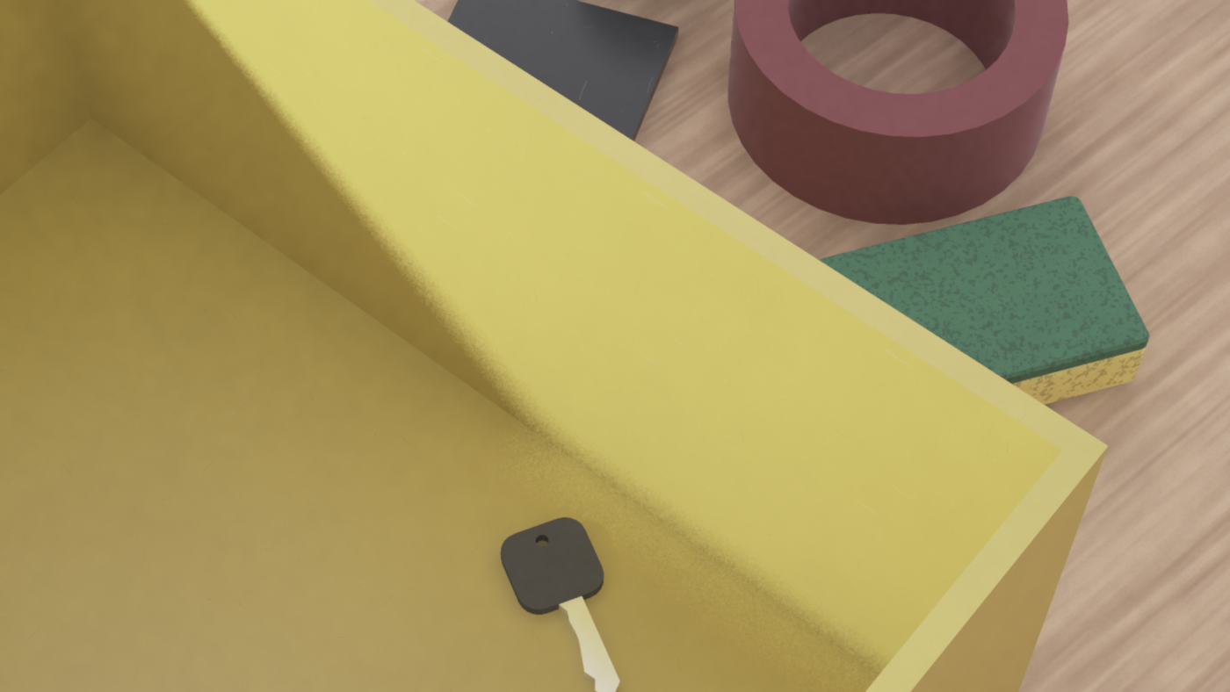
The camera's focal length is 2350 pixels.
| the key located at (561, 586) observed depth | 71.0 cm |
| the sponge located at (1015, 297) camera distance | 74.5 cm |
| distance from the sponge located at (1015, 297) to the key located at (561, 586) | 17.2 cm |
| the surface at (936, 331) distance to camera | 73.8 cm |
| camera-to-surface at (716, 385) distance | 64.1 cm |
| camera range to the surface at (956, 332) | 73.8 cm |
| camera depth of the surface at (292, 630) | 70.6 cm |
